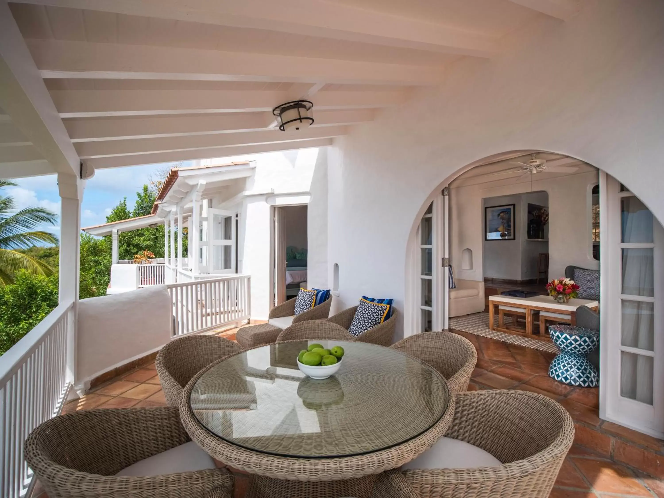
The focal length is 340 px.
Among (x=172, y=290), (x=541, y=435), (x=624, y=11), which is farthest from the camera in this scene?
(x=172, y=290)

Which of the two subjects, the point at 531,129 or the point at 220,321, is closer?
the point at 531,129

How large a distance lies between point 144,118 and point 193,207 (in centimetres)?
343

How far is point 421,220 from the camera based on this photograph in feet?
11.8

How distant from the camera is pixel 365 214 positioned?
416 centimetres

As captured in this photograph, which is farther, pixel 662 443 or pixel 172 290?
pixel 172 290

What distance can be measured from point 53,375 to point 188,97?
90.5 inches

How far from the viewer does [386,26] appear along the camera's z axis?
2.01 m

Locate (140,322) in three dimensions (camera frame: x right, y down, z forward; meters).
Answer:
(-2.15, 0.82, 3.80)

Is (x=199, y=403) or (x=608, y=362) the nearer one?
(x=199, y=403)

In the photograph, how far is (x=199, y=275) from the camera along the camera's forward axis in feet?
20.5

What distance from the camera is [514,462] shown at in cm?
116

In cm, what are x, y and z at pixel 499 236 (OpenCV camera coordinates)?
(448, -33, 908)

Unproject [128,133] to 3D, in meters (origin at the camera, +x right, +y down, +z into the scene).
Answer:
(-1.70, -0.96, 2.83)

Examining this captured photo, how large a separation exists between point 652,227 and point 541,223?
26.3 feet

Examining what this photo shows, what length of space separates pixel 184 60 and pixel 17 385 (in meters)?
1.93

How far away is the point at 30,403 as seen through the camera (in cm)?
190

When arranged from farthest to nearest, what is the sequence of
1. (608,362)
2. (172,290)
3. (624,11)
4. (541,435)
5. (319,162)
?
(319,162) → (172,290) → (608,362) → (624,11) → (541,435)

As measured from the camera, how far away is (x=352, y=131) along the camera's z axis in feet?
14.6

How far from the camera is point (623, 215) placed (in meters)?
2.24

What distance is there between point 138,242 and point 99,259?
223 cm

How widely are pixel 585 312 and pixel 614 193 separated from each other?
5.56 ft

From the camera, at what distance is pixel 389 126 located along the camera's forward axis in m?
3.79
